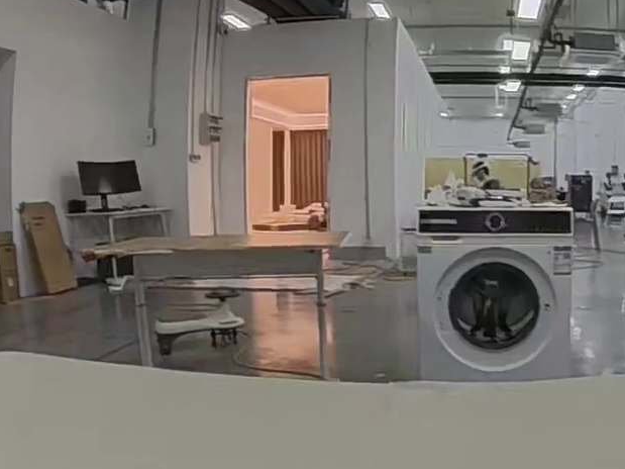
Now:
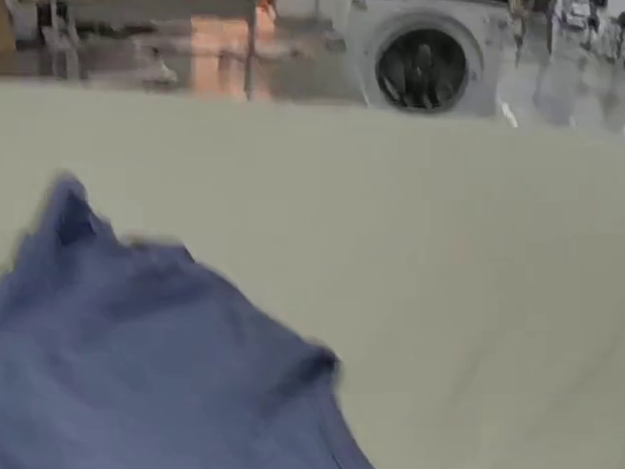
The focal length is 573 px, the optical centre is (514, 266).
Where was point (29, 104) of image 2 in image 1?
[112, 394]
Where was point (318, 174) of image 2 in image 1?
out of view
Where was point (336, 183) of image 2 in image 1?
out of view
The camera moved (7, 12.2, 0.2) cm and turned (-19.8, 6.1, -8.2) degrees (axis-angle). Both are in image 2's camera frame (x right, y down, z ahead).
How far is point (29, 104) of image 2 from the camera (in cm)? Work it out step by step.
Match in image 1: (112, 394)
Lens distortion: too large to triangulate
Depth by eye ≈ 73.7 cm
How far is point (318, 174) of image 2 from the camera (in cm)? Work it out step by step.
Match in image 1: out of view, so can't triangulate
Depth by eye ≈ 65.3 cm
